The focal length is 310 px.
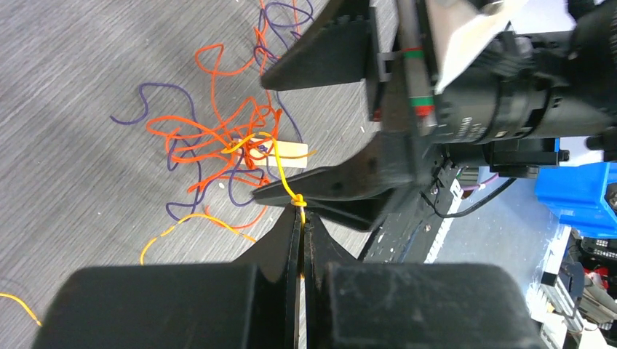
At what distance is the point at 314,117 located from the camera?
1.133 feet

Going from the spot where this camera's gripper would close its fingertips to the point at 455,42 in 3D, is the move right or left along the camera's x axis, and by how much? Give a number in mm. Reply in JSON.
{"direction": "right", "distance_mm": 56}

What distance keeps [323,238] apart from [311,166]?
24.7 cm

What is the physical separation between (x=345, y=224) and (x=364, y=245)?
20.3 cm

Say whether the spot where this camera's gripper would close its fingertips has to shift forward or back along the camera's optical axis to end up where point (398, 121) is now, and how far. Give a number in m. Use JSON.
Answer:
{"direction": "back", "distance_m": 0.021}

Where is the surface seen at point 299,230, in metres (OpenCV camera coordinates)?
(-0.003, 0.019, 0.108)

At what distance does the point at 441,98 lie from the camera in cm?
14.4

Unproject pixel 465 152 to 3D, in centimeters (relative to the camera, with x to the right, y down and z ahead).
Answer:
(22.2, -3.3, 44.3)

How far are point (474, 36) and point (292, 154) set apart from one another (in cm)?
22.0

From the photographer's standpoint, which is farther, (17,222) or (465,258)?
(465,258)

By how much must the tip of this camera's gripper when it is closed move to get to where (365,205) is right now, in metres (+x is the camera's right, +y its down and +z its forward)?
(0.036, -0.001, 0.032)

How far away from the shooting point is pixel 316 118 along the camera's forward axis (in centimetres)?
34.7

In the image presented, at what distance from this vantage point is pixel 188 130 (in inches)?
10.65

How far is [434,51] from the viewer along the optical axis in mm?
124

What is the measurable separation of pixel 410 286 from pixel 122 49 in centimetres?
28.2

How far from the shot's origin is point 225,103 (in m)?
0.29

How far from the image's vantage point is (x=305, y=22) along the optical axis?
335 millimetres

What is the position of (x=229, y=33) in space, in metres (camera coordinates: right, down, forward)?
(-0.073, -0.130, 0.288)

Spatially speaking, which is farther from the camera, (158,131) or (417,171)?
(158,131)

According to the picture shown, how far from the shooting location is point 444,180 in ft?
1.53

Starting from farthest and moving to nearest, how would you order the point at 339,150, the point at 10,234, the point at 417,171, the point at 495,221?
the point at 495,221 > the point at 339,150 > the point at 10,234 > the point at 417,171

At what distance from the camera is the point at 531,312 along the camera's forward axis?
2.231 feet

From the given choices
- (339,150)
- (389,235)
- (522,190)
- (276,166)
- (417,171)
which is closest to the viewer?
(417,171)

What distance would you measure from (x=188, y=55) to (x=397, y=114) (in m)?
0.21

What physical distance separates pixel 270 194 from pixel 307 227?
86 mm

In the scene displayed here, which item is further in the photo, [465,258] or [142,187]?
[465,258]

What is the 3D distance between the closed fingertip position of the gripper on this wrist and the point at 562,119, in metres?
0.14
